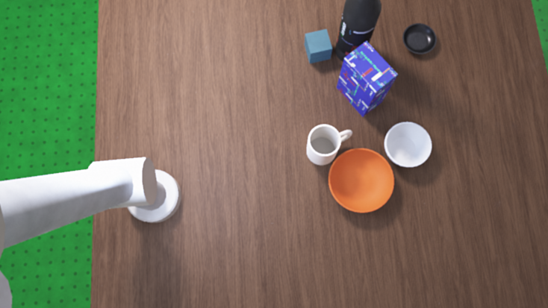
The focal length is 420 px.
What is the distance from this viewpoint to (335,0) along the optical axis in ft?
3.53

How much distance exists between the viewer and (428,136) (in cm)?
93.7

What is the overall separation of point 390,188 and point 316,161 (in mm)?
176

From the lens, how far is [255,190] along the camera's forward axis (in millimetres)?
967

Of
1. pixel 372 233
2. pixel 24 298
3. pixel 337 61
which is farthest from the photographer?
pixel 24 298

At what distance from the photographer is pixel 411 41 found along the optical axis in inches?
40.78

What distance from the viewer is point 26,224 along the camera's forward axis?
433 millimetres

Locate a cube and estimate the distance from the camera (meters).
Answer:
[318,46], 0.989 meters

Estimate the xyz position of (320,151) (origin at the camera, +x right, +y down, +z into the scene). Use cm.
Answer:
(11.0, -0.5, 97.8)

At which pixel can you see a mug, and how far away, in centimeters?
(325, 143), 98.3 centimeters

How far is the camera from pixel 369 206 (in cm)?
92.7

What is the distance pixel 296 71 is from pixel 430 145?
0.36 m

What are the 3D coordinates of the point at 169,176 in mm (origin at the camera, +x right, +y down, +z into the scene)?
(-236, 51, 949)

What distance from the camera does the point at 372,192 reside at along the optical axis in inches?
37.42

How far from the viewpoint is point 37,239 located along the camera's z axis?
1.71 meters

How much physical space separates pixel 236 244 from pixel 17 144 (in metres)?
1.35

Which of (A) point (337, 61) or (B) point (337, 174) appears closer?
(B) point (337, 174)

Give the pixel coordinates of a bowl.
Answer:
(419, 38)

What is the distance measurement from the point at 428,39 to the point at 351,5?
0.986 ft
